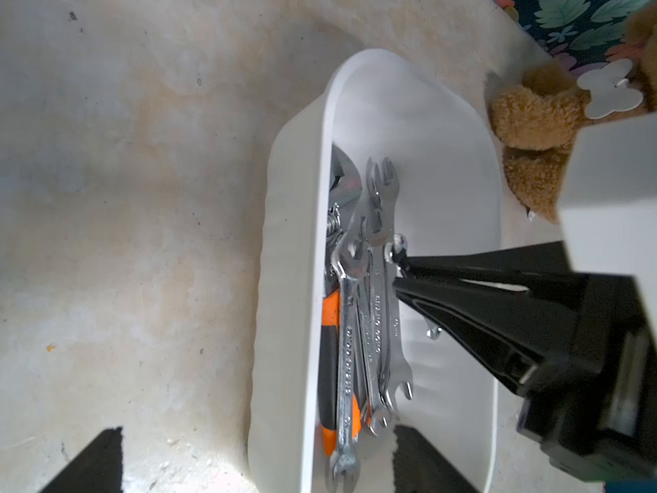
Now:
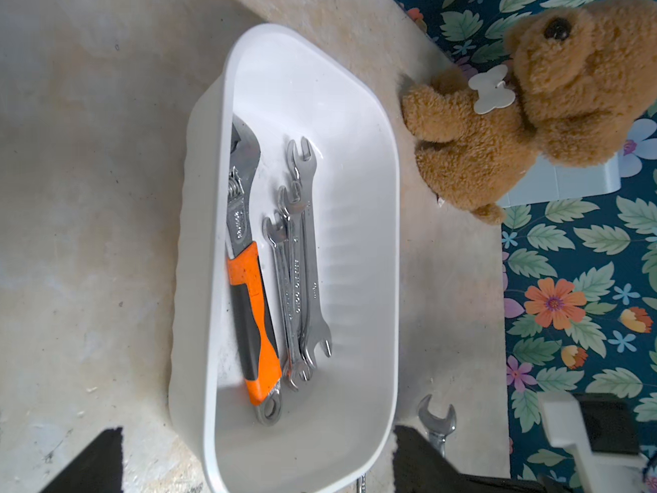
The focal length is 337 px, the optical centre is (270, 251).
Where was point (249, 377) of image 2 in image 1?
[328, 423]
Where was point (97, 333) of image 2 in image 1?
[179, 382]
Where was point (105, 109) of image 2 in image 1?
[188, 148]
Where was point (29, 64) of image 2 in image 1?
[117, 110]
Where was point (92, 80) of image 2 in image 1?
[175, 119]
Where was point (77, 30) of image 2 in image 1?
[162, 68]
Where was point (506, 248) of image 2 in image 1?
hidden
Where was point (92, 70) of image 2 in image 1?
[175, 108]
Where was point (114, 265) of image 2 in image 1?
[196, 311]
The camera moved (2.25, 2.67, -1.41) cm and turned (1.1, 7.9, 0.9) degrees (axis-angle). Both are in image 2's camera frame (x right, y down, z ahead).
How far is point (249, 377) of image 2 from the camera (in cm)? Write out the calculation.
In image 1: (328, 423)
Lens distortion: small, but non-square pixels can throw off triangulation
Depth by eye ≈ 22.4 cm
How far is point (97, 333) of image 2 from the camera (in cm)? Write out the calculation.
In image 1: (179, 382)
Lens distortion: small, but non-square pixels can throw off triangulation
Depth by eye ≈ 17.8 cm
